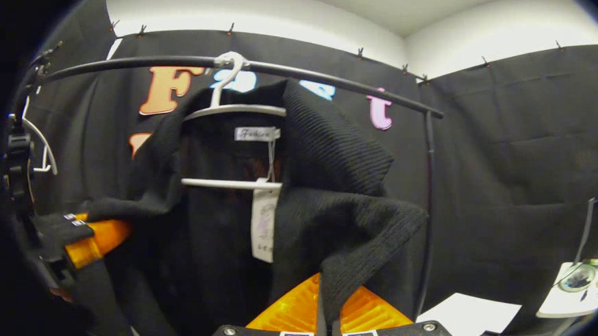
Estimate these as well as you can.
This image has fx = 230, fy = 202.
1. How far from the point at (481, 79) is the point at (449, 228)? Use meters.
1.172 metres.
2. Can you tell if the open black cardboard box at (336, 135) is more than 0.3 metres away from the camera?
No open black cardboard box in view, so I can't say.
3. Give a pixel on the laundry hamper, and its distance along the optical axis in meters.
I can't spot any laundry hamper.
